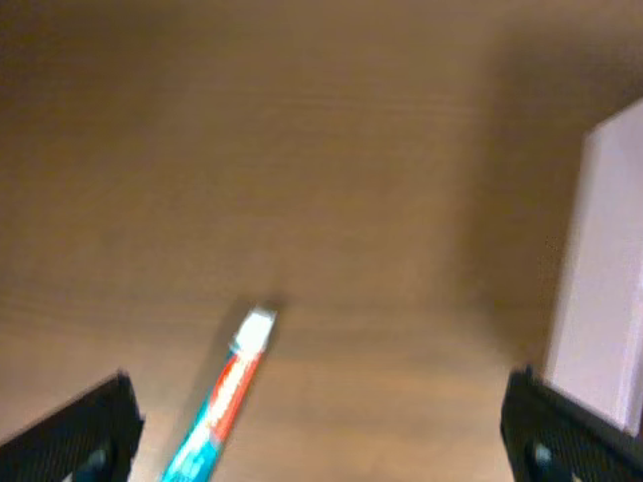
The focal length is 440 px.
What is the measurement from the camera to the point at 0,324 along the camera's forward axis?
13.61 inches

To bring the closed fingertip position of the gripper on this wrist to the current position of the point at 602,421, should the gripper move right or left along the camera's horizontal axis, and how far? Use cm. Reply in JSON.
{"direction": "right", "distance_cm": 4.6}

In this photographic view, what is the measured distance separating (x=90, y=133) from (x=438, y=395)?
33.1 cm

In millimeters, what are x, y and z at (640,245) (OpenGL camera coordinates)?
(160, -2, -215)

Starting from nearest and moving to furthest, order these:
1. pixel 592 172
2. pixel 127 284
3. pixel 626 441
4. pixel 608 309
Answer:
pixel 626 441, pixel 608 309, pixel 592 172, pixel 127 284

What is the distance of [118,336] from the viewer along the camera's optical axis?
1.089 ft

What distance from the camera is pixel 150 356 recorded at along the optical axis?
1.075 ft

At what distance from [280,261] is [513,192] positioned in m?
0.172

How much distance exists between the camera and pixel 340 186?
317 millimetres

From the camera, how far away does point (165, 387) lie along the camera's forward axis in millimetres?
325

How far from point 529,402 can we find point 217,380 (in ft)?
0.897

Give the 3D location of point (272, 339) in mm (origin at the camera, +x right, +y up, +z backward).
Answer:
(-36, -72, -317)

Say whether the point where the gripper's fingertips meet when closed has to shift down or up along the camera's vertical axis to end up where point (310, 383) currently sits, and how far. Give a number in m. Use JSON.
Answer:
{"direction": "down", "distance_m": 0.068}

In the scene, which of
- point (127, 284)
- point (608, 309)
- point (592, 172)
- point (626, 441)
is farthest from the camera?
point (127, 284)

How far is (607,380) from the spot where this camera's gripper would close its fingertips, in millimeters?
200

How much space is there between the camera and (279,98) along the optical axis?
327 mm

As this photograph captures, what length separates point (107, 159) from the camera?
1.122ft

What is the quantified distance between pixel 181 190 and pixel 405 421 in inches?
9.24

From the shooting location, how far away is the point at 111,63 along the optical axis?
347 millimetres

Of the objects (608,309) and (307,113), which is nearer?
(608,309)

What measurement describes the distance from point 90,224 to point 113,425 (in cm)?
29.7

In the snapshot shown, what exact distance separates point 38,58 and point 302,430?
1.193 feet

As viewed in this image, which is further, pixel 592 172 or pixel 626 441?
pixel 592 172

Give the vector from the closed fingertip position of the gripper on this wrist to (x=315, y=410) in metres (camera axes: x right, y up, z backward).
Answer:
(-0.004, -0.087, -0.215)

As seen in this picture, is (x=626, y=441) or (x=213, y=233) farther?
(x=213, y=233)

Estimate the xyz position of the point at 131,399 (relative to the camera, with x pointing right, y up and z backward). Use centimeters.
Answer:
(-4.1, -3.4, -9.3)

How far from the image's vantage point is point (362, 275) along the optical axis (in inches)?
12.26
